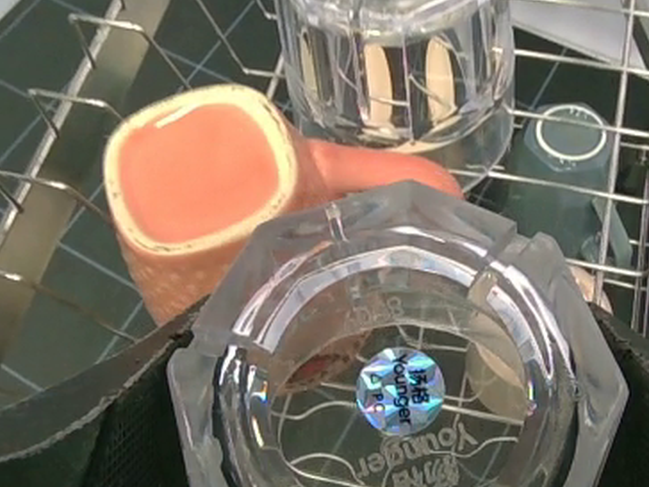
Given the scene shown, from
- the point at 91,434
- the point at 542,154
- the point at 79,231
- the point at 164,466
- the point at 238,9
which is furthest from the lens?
the point at 238,9

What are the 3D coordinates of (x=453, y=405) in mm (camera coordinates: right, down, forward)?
(20, 24, 104)

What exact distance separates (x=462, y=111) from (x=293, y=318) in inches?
4.62

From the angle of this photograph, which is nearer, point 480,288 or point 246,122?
point 480,288

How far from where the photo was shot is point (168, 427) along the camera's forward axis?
11.1 cm

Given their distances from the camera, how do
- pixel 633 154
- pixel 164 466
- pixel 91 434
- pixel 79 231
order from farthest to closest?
1. pixel 79 231
2. pixel 633 154
3. pixel 164 466
4. pixel 91 434

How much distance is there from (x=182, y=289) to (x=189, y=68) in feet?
1.959

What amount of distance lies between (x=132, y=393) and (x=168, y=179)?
0.073m

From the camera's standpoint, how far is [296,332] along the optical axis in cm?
10.9

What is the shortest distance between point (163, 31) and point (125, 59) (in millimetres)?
502

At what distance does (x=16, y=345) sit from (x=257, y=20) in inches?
15.05

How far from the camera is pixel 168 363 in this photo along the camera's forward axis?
0.111 meters

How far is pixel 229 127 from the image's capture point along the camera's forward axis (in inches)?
6.55

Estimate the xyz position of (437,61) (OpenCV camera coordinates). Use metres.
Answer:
(0.031, -0.049, 0.185)

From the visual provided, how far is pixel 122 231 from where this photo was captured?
0.158 meters

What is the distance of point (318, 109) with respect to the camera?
0.206m

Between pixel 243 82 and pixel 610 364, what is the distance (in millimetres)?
637

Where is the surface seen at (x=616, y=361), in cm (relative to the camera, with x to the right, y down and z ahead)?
(4.7, 1.9, 10.8)

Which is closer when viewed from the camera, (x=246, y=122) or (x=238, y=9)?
(x=246, y=122)

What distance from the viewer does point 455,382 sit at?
0.354 ft

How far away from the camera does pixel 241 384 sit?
4.15 inches

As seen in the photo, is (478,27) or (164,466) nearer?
(164,466)

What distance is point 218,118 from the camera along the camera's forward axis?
16.8 centimetres
